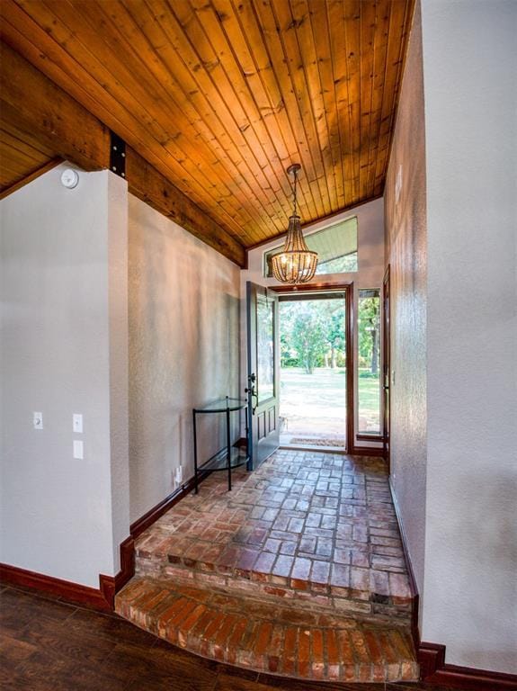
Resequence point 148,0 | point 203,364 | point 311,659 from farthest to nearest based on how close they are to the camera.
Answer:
point 203,364 → point 311,659 → point 148,0

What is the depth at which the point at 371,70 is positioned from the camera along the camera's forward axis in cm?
213

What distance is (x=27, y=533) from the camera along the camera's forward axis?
7.50 feet

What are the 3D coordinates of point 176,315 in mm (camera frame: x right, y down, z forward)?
(-759, -279, 3137)

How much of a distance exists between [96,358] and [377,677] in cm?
222

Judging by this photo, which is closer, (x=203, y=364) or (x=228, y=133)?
(x=228, y=133)

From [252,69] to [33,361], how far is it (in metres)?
2.21

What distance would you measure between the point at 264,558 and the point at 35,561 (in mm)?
1548

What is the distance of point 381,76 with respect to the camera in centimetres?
221

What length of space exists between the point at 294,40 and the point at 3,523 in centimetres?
349

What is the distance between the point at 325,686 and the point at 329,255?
4174mm

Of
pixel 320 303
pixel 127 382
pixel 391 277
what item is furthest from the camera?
pixel 320 303

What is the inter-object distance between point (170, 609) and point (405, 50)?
11.8 ft

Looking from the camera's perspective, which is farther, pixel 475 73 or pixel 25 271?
pixel 25 271

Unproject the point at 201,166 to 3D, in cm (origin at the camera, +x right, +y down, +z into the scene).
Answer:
(-45, -142, 270)

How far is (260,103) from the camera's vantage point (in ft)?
7.04

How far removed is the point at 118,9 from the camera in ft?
4.58

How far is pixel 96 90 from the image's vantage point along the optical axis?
177 centimetres

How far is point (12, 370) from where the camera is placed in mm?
2303

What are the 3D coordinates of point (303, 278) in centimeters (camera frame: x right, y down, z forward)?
(48, -72, 363)

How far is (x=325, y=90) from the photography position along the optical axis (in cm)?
218

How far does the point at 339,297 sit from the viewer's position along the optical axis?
5.57 m
